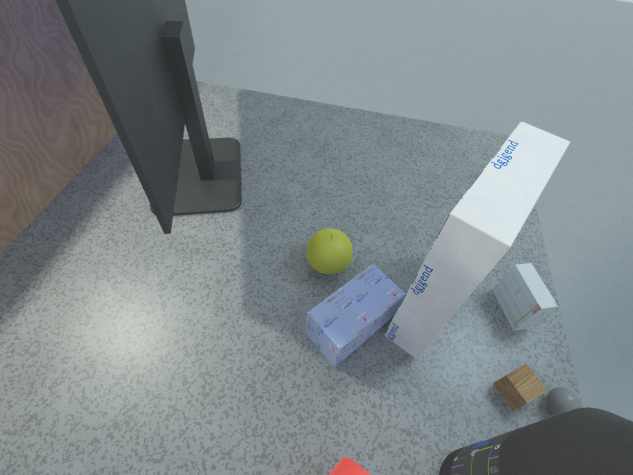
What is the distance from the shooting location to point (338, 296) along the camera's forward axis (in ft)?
1.609

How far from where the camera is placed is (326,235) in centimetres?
55.7

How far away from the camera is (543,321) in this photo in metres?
0.563

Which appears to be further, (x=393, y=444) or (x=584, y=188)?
(x=584, y=188)

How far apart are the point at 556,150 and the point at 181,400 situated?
0.543 m

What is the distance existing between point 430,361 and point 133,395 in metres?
0.415

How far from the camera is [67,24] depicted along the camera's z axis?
259mm

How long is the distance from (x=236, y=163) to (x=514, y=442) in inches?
25.42

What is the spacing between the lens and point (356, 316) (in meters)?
0.474

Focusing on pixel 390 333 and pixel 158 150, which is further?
pixel 390 333

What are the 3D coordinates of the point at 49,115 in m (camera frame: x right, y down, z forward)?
(-0.473, -0.216, 0.618)

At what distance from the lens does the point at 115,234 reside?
620 millimetres

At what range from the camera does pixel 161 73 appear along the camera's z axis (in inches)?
18.77

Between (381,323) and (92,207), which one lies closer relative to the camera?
(381,323)

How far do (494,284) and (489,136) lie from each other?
0.440m

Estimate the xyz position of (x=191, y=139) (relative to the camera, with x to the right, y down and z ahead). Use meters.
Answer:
(-0.222, -0.174, 0.623)

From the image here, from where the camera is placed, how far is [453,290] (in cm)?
37.1
